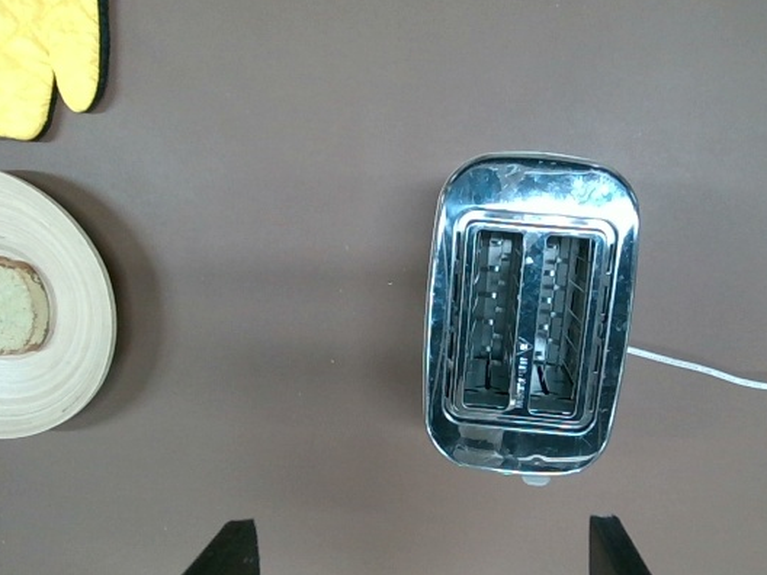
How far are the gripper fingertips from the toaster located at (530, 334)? Estimated at 275 millimeters.
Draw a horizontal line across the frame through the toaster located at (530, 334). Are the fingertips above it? No.
